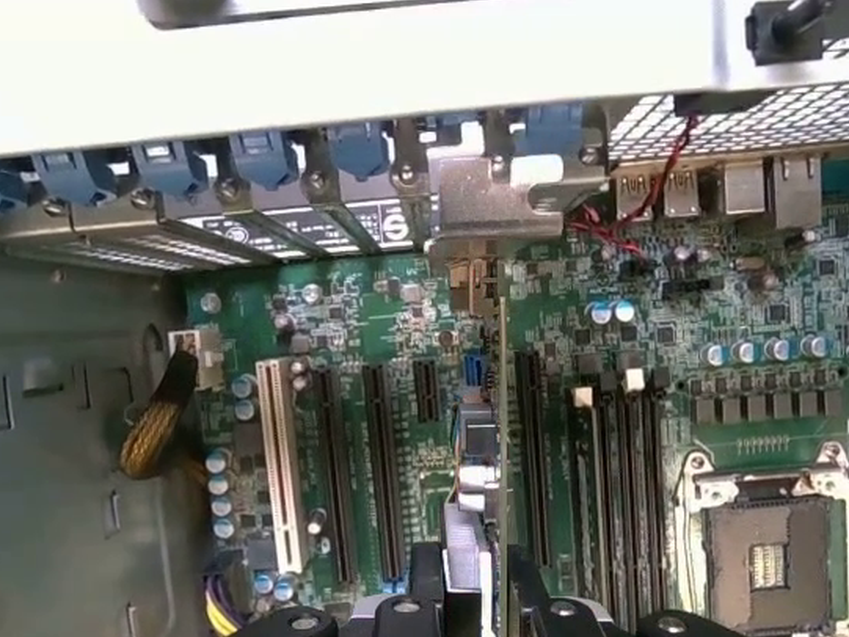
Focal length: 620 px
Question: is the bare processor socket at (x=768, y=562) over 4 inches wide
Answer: No.

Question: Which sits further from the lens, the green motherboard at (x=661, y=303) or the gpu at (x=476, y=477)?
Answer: green motherboard

